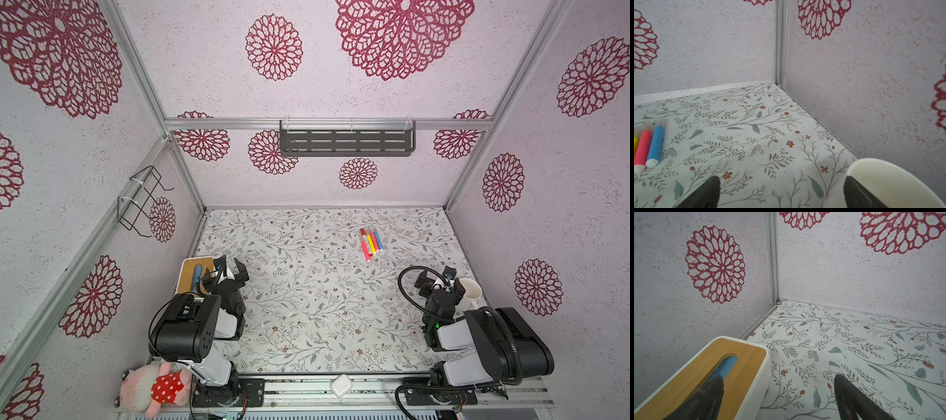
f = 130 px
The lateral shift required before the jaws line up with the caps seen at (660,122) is 283 mm to the left.
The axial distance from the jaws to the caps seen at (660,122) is 196 mm.
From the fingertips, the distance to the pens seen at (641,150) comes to 284 mm.
